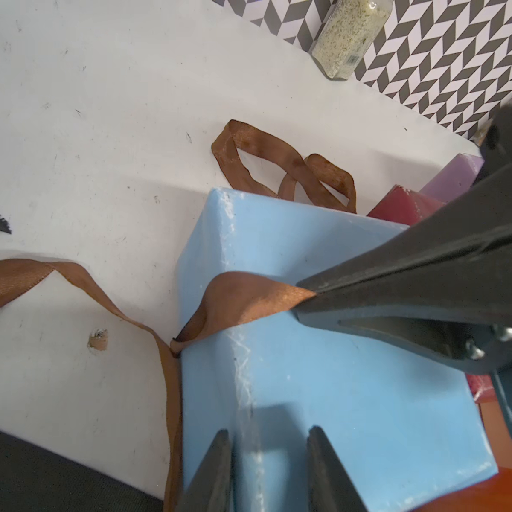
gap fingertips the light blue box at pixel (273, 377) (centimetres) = 1.9
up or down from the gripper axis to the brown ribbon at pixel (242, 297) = up
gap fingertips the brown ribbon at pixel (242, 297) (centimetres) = 4.2
